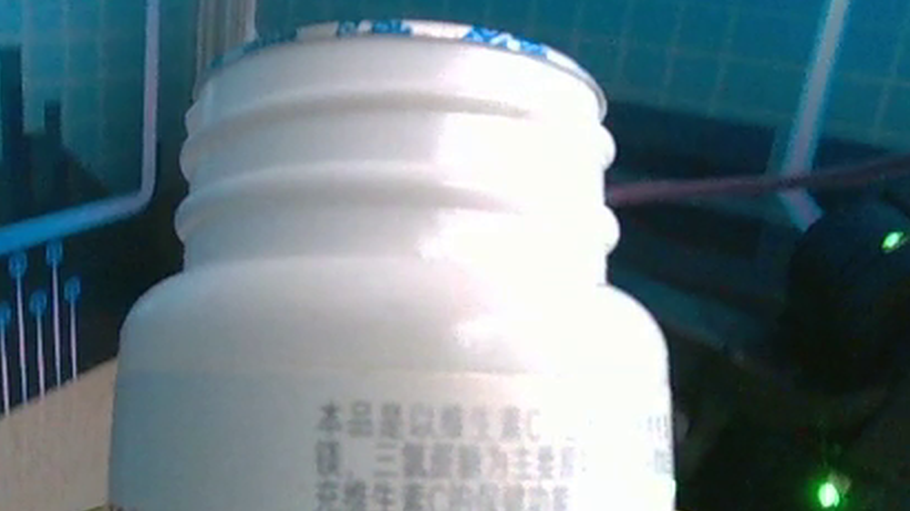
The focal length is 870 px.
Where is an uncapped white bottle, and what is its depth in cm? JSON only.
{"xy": [399, 432], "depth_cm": 5.5}
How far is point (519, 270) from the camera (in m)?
0.062
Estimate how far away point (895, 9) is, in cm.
57.1
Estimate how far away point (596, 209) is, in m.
0.071
